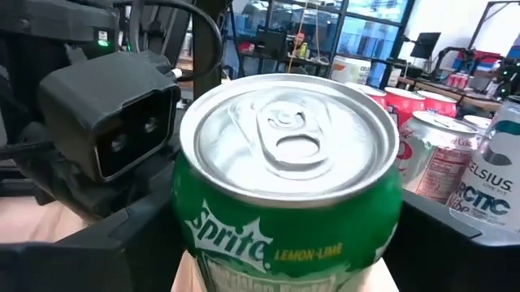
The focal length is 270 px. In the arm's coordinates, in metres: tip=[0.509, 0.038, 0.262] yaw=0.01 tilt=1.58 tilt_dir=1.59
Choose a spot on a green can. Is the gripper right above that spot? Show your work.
Green can: at (288, 183)
Going straight down, the gripper lands at: (283, 188)
Error right in the image ≈ -0.006 m
Error up in the image ≈ -0.039 m
Image right, in the arm's axes = (cos(yaw), sin(yaw)) = (cos(0.01), sin(0.01)) = (1.000, 0.010)
Image up, in the arm's axes = (-sin(yaw), cos(yaw)) = (-0.010, 1.000)
Move = error right · image right + error up · image up = -0.006 · (1.000, 0.010) + (-0.039) · (-0.010, 1.000) = (-0.006, -0.039) m
New position = tip + move = (0.509, 0.038) + (-0.006, -0.039) = (0.503, -0.001) m
Length of the move = √((-0.006)² + (-0.039)²) = 0.039 m
Lined up (within 0.02 m)? 0.039 ≥ 0.02, so no
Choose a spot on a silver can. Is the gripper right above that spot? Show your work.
Silver can: at (437, 145)
Going straight down, the gripper lands at: (283, 188)
Error right in the image ≈ 0.144 m
Error up in the image ≈ 0.115 m
Image right, in the arm's axes = (cos(yaw), sin(yaw)) = (cos(0.01), sin(0.01)) = (1.000, 0.010)
Image up, in the arm's axes = (-sin(yaw), cos(yaw)) = (-0.010, 1.000)
Move = error right · image right + error up · image up = 0.144 · (1.000, 0.010) + 0.115 · (-0.010, 1.000) = (0.143, 0.116) m
New position = tip + move = (0.509, 0.038) + (0.143, 0.116) = (0.652, 0.154) m
Length of the move = √(0.143² + 0.116²) = 0.184 m
Lined up (within 0.02 m)? 0.184 ≥ 0.02, so no
